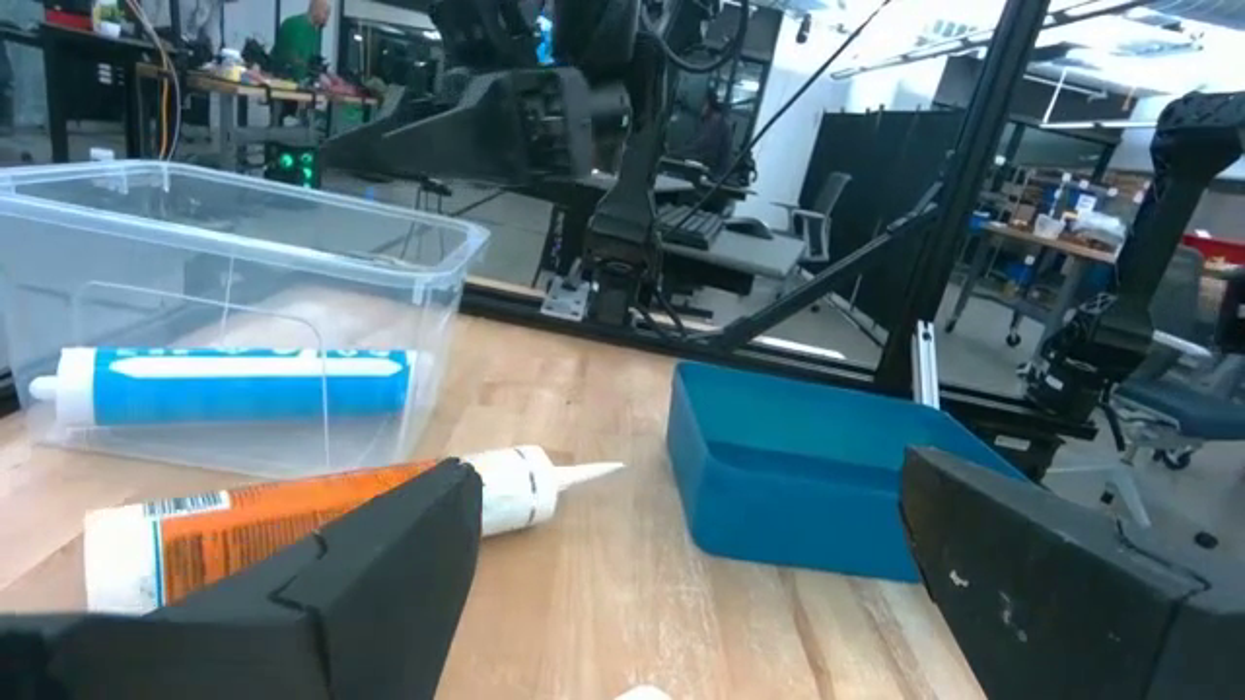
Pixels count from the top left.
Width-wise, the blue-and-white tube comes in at 4.2 centimeters.
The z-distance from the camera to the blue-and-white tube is 34.1 centimeters.
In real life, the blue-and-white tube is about 20.7 centimeters long.
